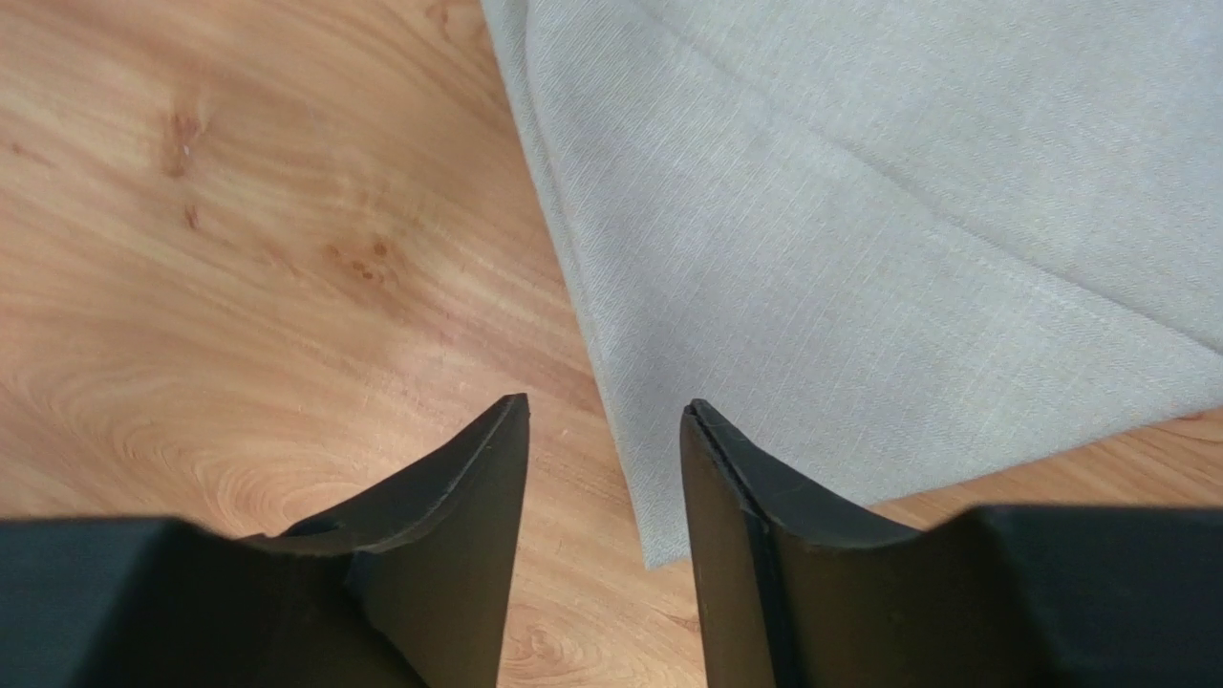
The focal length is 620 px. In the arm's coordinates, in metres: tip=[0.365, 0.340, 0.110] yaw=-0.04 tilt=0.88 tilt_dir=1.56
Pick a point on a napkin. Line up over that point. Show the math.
Napkin: at (890, 216)
Spot straight below the gripper: (613, 385)
Gap right in the picture ~ 0.105 m
Gap up in the picture ~ 0.064 m
Picture right, in the arm's axes = (cos(yaw), sin(yaw)) = (cos(-0.04), sin(-0.04)) = (0.999, -0.040)
Picture up, in the arm's axes = (-sin(yaw), cos(yaw)) = (0.040, 0.999)
Move = gap right * picture right + gap up * picture up = 0.105 * (0.999, -0.040) + 0.064 * (0.040, 0.999) = (0.107, 0.060) m
Goal = tip + move = (0.365, 0.340) + (0.107, 0.060) = (0.472, 0.400) m
Length of the move = sqrt(0.107**2 + 0.060**2) = 0.123 m
Lined up before moving (within 0.02 m)? 0.123 >= 0.02, so no
